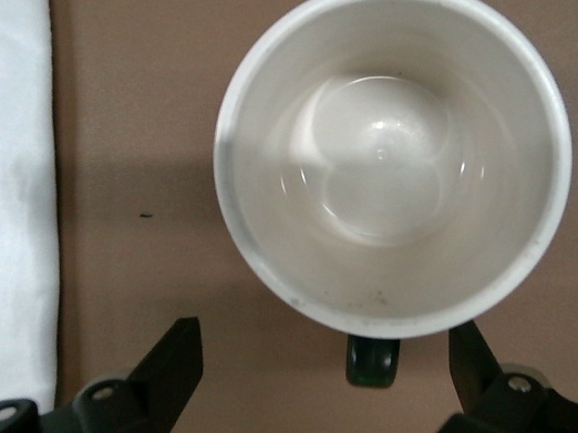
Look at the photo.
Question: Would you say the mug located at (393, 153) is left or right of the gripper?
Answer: Should be right.

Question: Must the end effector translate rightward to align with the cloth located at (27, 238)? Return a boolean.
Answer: False

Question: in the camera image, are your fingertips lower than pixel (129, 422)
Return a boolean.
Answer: False.

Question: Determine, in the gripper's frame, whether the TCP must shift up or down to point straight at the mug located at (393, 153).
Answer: For pointing at the mug located at (393, 153), the required vertical shift in the gripper frame is up.

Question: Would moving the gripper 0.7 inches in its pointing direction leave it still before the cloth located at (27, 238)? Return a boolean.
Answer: True

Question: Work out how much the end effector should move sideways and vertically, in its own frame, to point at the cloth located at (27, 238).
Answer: The gripper should go 14.6 centimeters left and 2.1 centimeters up.

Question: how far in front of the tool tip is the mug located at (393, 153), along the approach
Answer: Estimated 4.0 centimeters.

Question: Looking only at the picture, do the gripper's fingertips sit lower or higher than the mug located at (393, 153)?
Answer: The gripper's fingertips are lower in the picture.

